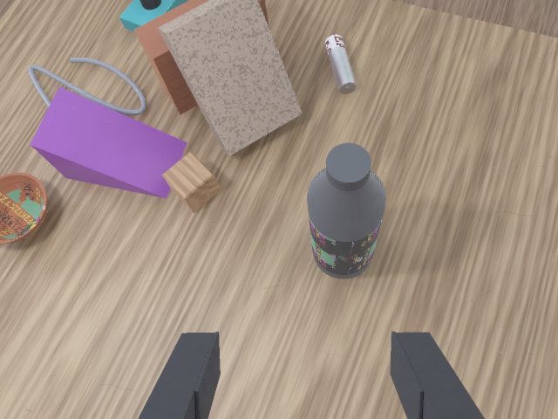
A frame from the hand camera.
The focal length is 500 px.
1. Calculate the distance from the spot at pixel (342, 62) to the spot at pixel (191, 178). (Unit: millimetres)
216 mm
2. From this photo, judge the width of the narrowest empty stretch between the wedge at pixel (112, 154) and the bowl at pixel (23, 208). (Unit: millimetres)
20 mm
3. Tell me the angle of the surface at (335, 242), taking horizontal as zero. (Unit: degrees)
90°
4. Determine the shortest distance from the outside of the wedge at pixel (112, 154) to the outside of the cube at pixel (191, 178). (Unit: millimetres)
3 mm
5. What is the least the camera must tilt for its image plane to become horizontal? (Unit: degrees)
24°
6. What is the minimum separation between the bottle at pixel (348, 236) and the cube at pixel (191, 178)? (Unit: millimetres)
114 mm
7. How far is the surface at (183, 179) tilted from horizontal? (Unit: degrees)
0°
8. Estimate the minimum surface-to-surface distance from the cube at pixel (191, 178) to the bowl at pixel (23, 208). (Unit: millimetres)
124 mm
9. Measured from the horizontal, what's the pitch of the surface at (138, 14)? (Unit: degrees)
0°
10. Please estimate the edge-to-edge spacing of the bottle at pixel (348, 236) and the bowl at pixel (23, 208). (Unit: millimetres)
275 mm
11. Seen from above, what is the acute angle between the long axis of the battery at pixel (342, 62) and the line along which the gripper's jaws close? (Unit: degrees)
79°
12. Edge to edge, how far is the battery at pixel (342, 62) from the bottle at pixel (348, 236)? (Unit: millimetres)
154 mm
